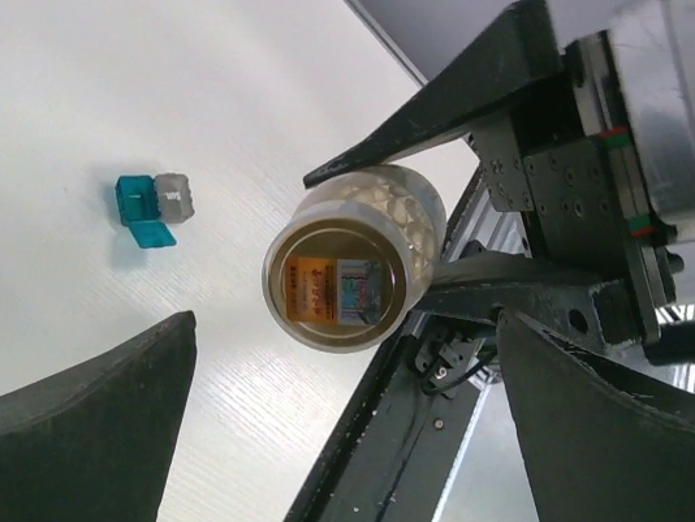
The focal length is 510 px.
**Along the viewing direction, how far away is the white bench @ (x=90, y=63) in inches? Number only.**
17

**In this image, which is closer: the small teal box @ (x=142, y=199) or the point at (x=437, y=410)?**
small teal box @ (x=142, y=199)

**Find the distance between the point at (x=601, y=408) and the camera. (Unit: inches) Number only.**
3

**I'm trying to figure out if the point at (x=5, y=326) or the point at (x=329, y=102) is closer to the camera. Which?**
point at (x=5, y=326)

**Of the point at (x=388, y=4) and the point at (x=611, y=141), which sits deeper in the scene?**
point at (x=388, y=4)

